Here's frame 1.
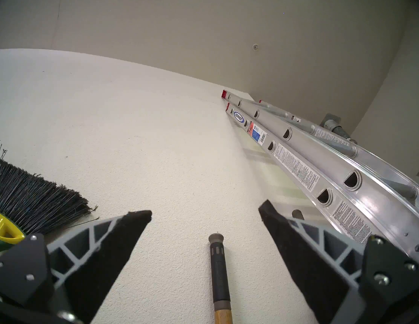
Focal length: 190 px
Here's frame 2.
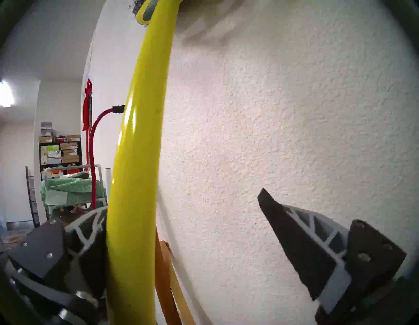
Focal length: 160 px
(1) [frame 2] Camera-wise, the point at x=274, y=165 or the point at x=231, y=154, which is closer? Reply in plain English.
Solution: Should be the point at x=274, y=165.
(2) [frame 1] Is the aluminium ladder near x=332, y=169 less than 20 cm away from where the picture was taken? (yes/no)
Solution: No
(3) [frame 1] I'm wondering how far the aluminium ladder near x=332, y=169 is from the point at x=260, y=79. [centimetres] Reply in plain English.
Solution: My estimate is 188.4 cm.
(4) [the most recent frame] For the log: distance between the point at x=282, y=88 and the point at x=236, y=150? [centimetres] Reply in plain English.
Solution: They're about 9.3 cm apart.
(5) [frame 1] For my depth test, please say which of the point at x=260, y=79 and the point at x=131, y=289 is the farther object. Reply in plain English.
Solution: the point at x=260, y=79
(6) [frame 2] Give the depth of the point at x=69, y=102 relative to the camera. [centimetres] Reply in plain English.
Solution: It's 272.3 cm away.
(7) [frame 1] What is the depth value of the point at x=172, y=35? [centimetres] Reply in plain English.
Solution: It's about 168.3 cm away.
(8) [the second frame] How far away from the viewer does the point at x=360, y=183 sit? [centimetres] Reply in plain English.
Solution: That's 11.8 cm.
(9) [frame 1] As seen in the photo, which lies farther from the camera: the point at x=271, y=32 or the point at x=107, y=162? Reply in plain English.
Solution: My answer is the point at x=271, y=32.
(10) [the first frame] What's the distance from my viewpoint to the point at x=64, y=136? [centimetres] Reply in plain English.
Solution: Maybe 64.2 cm.
